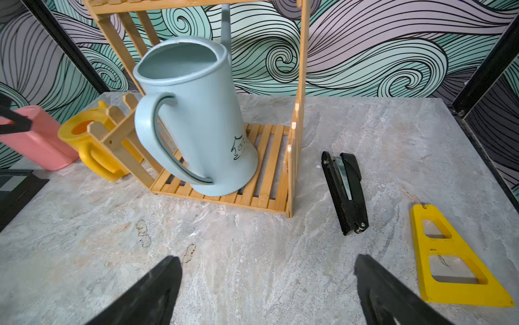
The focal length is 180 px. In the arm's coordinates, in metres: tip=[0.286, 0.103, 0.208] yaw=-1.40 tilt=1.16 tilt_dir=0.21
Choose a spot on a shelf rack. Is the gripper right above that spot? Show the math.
Shelf rack: pixel (166, 185)
Where the gripper would land: (279, 301)
Gap right in the picture ≈ -0.221 m
Gap up in the picture ≈ 0.177 m
Picture right, in the arm's axes = (cos(yaw), sin(yaw)) = (cos(-1.40), sin(-1.40)) = (0.170, -0.985)
Picture up, in the arm's axes = (-sin(yaw), cos(yaw)) = (0.985, 0.170)
Move = gap right × picture right + gap up × picture up = -0.221 × (0.170, -0.985) + 0.177 × (0.985, 0.170) = (0.137, 0.248) m
Goal = tip + move = (0.286, 0.103) + (0.137, 0.248) = (0.423, 0.351) m
Distance to move = √(0.137² + 0.248²) = 0.283 m
Lined up (within 0.02 m)? 0.283 ≥ 0.02, so no
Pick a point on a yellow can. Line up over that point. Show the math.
Yellow can: pixel (103, 164)
Where the gripper would land: (279, 301)
Gap right in the picture ≈ -0.338 m
Gap up in the picture ≈ 0.202 m
Picture right, in the arm's axes = (cos(yaw), sin(yaw)) = (cos(-1.40), sin(-1.40)) = (0.170, -0.985)
Picture up, in the arm's axes = (-sin(yaw), cos(yaw)) = (0.985, 0.170)
Move = gap right × picture right + gap up × picture up = -0.338 × (0.170, -0.985) + 0.202 × (0.985, 0.170) = (0.142, 0.367) m
Goal = tip + move = (0.286, 0.103) + (0.142, 0.367) = (0.428, 0.470) m
Distance to move = √(0.142² + 0.367²) = 0.394 m
Lined up already (within 0.02 m)? 0.394 ≥ 0.02, so no
